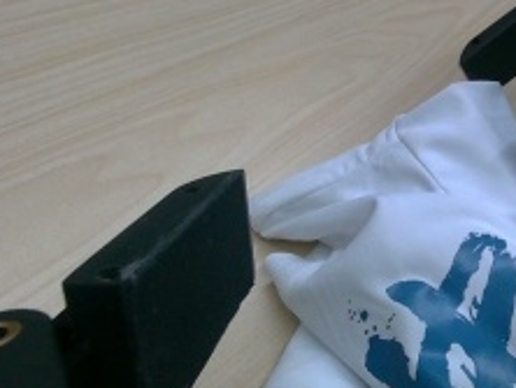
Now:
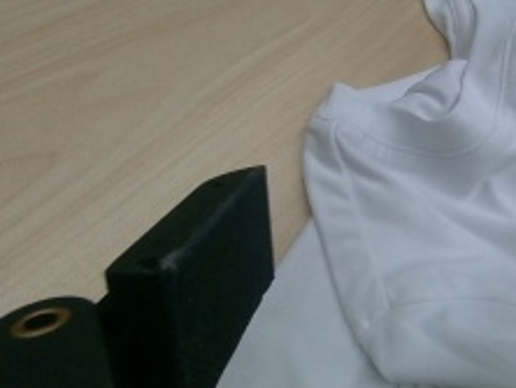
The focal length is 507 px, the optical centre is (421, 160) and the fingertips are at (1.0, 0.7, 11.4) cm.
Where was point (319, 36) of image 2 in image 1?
[365, 93]
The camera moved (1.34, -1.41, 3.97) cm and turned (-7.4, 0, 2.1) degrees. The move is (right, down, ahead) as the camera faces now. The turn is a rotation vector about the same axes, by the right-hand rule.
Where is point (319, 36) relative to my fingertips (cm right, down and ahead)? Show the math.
In image 1: (365, 93)
Lens distortion: small
Corrected for the turn = (365, 93) rotated by (7.4, 0, -2.1) degrees = (360, 27)
Disparity in x = 360 - 319 = 41 px
Pixels from centre = 360 - 421 = -61 px
Depth = (focal length × move right - pixels from centre × move ahead) / disparity = (507 × 1.34 - (-61) × 3.97) / 41 = (679.38 - (-242.17)) / 41 = 921.55 / 41 = 22.5 cm
Right of the camera = (x - centre x) × depth / focal length = (319 - 421) × 22.5 / 507 = -4.5 cm
Down from the camera = (y - centre y) × depth / focal length = (36 - 160) × 22.5 / 507 = -5.5 cm
Offset = (right, down, depth) - fingertips = (-4.5, -5.5, 22.5) - (1.0, 0.7, 11.4) = (-5.5, -6.2, 11.1) cm
Between the fingers? no
